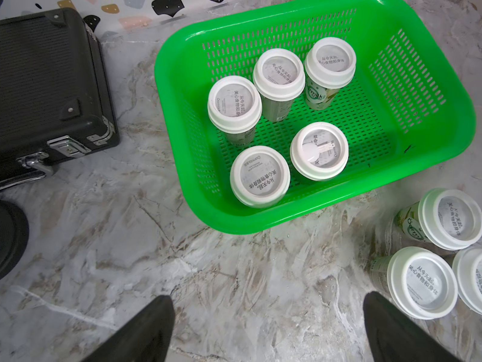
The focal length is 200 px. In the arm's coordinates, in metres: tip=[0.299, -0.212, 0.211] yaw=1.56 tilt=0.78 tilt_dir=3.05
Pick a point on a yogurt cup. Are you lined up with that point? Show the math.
Yogurt cup: at (233, 103)
Going straight down, the gripper lands at: (257, 272)
Offset right in the image ≈ -0.034 m
Offset up in the image ≈ 0.190 m
Image right, in the arm's axes = (cos(yaw), sin(yaw)) = (cos(1.56), sin(1.56)) = (0.011, 1.000)
Image up, in the arm's axes = (-sin(yaw), cos(yaw)) = (-1.000, 0.011)
Move = offset right * image right + offset up * image up = -0.034 * (0.011, 1.000) + 0.190 * (-1.000, 0.011) = (-0.190, -0.032) m
Goal = tip + move = (0.299, -0.212) + (-0.190, -0.032) = (0.109, -0.244) m
Distance to move = sqrt((-0.190)^2 + (-0.032)^2) = 0.193 m
Lined up (within 0.02 m)? 0.193 >= 0.02, so no
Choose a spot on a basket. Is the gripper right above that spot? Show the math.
Basket: at (402, 112)
Going straight down, the gripper lands at: (257, 272)
Offset right in the image ≈ 0.229 m
Offset up in the image ≈ 0.223 m
Image right, in the arm's axes = (cos(yaw), sin(yaw)) = (cos(1.56), sin(1.56)) = (0.011, 1.000)
Image up, in the arm's axes = (-sin(yaw), cos(yaw)) = (-1.000, 0.011)
Move = offset right * image right + offset up * image up = 0.229 * (0.011, 1.000) + 0.223 * (-1.000, 0.011) = (-0.220, 0.231) m
Goal = tip + move = (0.299, -0.212) + (-0.220, 0.231) = (0.079, 0.019) m
Distance to move = sqrt((-0.220)^2 + 0.231^2) = 0.319 m
Lined up (within 0.02 m)? 0.319 >= 0.02, so no
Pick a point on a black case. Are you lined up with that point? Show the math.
Black case: at (49, 122)
Going straight down, the gripper lands at: (257, 272)
Offset right in the image ≈ -0.268 m
Offset up in the image ≈ 0.173 m
Image right, in the arm's axes = (cos(yaw), sin(yaw)) = (cos(1.56), sin(1.56)) = (0.011, 1.000)
Image up, in the arm's axes = (-sin(yaw), cos(yaw)) = (-1.000, 0.011)
Move = offset right * image right + offset up * image up = -0.268 * (0.011, 1.000) + 0.173 * (-1.000, 0.011) = (-0.176, -0.266) m
Goal = tip + move = (0.299, -0.212) + (-0.176, -0.266) = (0.123, -0.478) m
Distance to move = sqrt((-0.176)^2 + (-0.266)^2) = 0.319 m
Lined up (within 0.02 m)? 0.319 >= 0.02, so no
